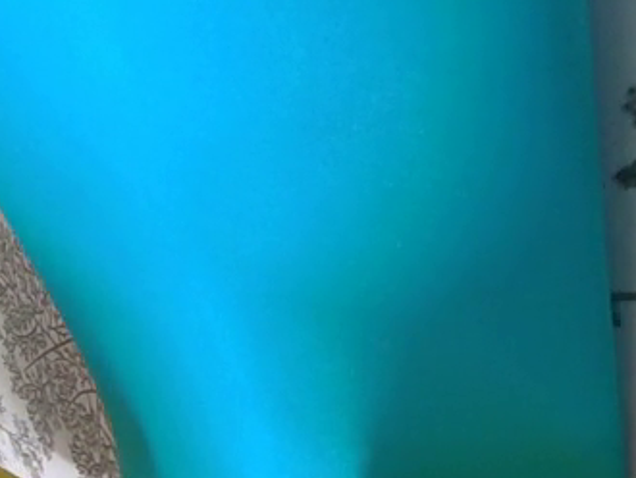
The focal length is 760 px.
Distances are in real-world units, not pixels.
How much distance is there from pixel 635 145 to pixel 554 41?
0.034 ft

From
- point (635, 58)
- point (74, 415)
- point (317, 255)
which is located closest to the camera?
point (635, 58)

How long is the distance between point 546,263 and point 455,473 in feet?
0.094

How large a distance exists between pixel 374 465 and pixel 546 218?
0.041 metres

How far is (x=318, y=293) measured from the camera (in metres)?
0.084

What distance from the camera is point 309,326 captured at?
0.286 ft

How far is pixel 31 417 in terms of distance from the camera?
0.188 metres

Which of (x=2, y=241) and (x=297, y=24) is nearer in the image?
(x=297, y=24)

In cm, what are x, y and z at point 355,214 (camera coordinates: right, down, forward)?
(0.4, -0.2, 7.5)

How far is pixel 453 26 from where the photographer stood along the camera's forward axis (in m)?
0.061

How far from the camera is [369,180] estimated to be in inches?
2.85

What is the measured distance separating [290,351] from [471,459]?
2.6 centimetres

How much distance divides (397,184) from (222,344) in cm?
4.1

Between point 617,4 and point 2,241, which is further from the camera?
point 2,241

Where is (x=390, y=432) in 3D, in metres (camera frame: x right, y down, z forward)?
(0.008, 0.022, 0.085)

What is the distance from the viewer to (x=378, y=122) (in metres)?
0.069

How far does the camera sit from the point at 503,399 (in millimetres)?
72

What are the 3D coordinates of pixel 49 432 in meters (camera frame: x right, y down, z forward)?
(-0.064, 0.046, 0.181)

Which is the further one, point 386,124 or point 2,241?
point 2,241

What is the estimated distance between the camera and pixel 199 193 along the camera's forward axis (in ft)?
0.292

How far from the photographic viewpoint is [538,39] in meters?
0.059

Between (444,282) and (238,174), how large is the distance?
2.7 cm

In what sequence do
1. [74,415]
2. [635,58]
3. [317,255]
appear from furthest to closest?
[74,415] > [317,255] > [635,58]
